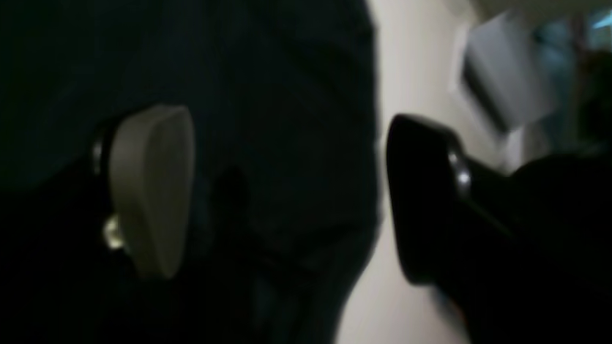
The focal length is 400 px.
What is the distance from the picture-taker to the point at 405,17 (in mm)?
345

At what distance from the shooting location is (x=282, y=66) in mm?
233

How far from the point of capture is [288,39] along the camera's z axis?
23.9 cm

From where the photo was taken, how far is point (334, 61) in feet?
0.87

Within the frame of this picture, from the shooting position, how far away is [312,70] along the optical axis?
24.9 centimetres

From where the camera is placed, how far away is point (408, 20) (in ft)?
1.15

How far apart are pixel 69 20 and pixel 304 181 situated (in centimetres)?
14.1

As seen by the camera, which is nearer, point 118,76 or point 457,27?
point 118,76

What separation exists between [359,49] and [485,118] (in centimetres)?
22.4

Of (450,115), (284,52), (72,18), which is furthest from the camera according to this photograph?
(450,115)

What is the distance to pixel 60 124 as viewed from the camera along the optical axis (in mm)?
148

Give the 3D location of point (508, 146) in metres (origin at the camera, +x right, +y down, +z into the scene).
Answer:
(0.222, -0.028, 0.454)

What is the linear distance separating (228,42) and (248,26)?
0.060 feet

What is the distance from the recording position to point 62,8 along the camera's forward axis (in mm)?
153

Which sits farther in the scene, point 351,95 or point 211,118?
point 351,95

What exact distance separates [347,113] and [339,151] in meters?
0.03

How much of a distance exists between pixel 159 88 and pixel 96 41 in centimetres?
3.2

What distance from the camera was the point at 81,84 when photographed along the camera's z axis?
0.15 meters

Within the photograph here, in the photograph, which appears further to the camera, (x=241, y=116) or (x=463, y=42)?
(x=463, y=42)

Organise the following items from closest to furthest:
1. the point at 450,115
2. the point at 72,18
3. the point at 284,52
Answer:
1. the point at 72,18
2. the point at 284,52
3. the point at 450,115

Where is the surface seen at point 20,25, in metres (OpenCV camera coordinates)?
(-0.107, -0.055, 0.142)

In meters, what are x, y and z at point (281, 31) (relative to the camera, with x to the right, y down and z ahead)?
(-0.015, -0.083, 0.235)

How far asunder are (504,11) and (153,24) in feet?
1.29
